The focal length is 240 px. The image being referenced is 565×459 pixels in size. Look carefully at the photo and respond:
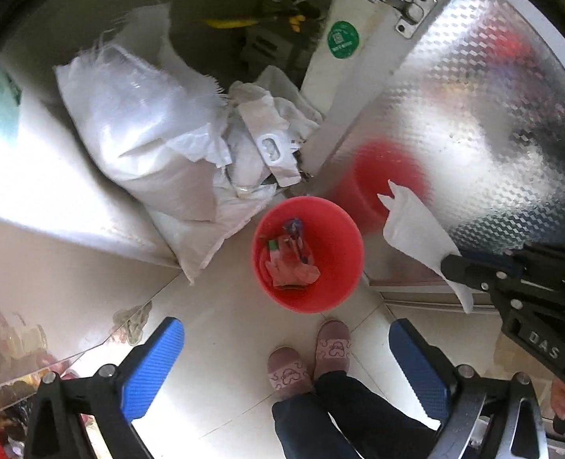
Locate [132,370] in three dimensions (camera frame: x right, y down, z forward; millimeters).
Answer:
(-50, 46, 59)

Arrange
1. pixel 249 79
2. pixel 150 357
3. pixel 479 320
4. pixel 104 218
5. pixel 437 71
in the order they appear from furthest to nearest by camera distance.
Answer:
pixel 249 79 → pixel 479 320 → pixel 104 218 → pixel 437 71 → pixel 150 357

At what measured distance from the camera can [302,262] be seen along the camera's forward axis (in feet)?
1.947

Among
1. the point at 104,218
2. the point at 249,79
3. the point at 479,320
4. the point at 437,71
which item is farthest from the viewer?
the point at 249,79

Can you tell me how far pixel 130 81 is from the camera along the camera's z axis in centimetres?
16.6

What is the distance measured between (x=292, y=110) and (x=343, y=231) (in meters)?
0.252

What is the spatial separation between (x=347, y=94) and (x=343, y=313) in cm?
54.5

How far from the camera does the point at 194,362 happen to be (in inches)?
21.66

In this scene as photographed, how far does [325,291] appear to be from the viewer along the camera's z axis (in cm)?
50.0

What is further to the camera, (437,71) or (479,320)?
(479,320)

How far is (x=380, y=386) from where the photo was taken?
589mm

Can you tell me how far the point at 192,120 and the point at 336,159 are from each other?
24.7 cm

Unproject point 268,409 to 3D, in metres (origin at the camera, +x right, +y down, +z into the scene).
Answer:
(-0.040, 0.505, 0.546)

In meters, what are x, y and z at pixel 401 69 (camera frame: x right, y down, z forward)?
(0.122, -0.169, 0.188)

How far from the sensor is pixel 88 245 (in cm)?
16.9

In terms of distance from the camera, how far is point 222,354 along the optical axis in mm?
568

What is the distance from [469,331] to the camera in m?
0.338

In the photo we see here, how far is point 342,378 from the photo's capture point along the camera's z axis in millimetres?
504

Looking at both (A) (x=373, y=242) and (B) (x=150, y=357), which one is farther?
(A) (x=373, y=242)

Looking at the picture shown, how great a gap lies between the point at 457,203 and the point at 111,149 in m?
0.394

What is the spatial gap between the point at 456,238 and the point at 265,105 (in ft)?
1.123

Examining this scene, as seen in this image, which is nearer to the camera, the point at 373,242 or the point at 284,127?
the point at 284,127

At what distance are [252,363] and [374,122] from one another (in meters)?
0.612
